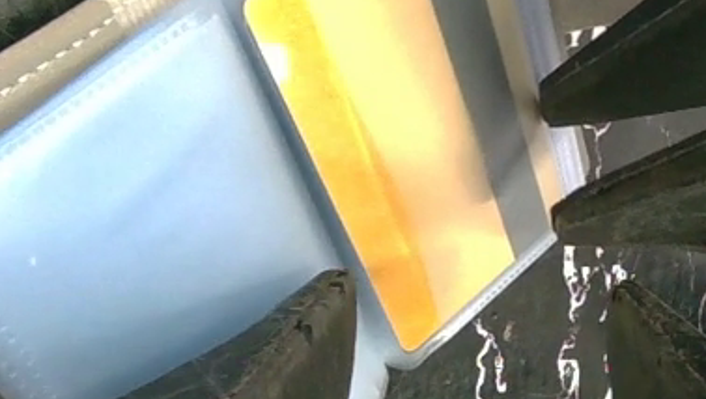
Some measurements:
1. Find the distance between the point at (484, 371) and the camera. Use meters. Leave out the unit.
0.224
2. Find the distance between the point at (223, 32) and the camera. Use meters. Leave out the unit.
0.133
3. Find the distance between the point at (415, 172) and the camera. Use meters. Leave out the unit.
0.162
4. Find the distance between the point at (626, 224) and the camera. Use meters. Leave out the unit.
0.149
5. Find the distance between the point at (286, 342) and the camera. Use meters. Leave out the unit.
0.111
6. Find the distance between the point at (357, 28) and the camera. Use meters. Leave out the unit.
0.144
